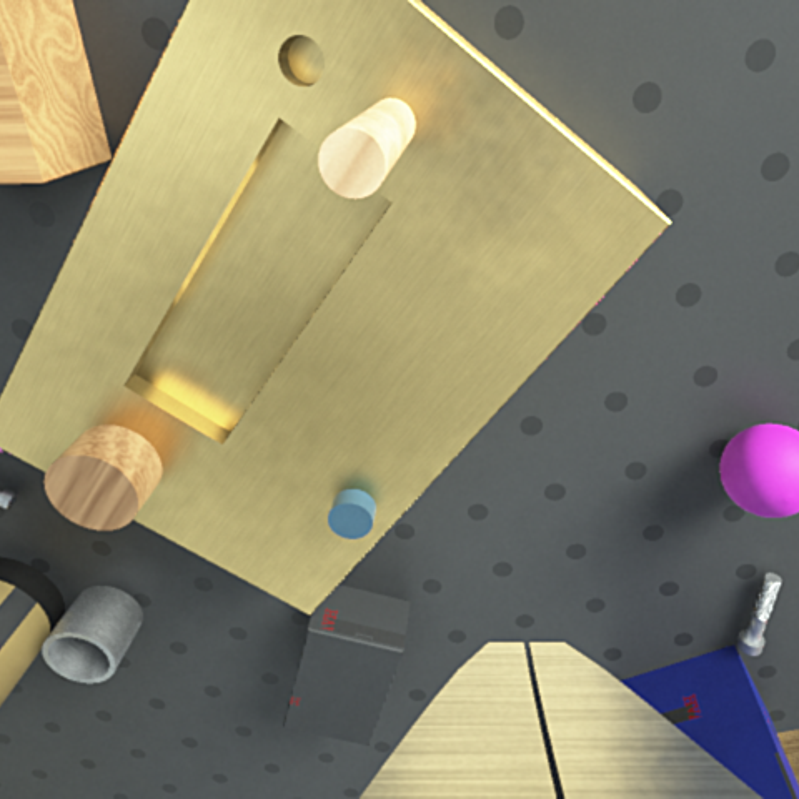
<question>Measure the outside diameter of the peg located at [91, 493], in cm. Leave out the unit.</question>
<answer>3.3</answer>
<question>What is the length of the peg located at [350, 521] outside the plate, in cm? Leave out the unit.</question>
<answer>0.9</answer>
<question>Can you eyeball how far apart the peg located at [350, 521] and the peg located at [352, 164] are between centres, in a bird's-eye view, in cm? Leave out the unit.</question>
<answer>14.2</answer>
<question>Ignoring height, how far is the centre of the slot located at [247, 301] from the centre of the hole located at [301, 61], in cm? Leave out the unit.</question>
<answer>7.6</answer>
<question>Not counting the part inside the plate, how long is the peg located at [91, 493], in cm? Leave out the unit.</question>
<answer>2.0</answer>
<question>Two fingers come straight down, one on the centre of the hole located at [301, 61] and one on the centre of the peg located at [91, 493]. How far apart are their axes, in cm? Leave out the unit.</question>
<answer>16.2</answer>
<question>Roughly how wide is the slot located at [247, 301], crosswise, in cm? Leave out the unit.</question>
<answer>4.0</answer>
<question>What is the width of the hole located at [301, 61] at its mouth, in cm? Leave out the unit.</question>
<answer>1.3</answer>
